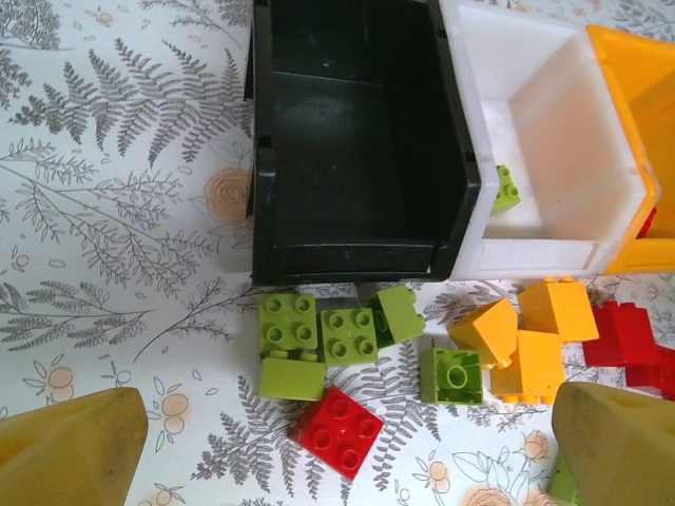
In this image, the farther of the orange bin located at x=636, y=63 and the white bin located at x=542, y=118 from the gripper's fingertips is the orange bin.
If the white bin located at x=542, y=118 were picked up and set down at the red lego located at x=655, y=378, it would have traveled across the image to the right.
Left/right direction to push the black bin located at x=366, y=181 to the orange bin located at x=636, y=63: right.
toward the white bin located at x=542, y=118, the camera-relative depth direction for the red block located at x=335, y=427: farther
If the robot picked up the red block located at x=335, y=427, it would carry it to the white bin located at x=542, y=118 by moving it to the right in the frame.
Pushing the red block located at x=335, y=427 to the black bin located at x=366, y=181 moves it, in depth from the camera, farther
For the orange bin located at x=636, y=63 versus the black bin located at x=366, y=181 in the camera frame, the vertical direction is up.
